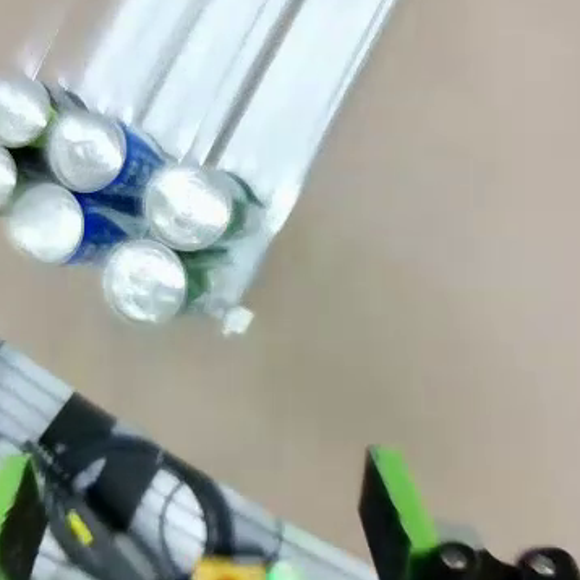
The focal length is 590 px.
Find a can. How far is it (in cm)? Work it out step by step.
Position in the image: (57, 226)
Endpoints: (55, 262), (85, 196)
Size in pixels = √((85 − 55)² + (262 − 196)²) = 72 px
True size ≈ 4.5 cm
Depth = focal length × true size / size in pixels = 590 × 4.5 / 72 = 36.9 cm
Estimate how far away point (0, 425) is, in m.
0.70
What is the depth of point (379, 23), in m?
0.43
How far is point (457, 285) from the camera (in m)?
0.43
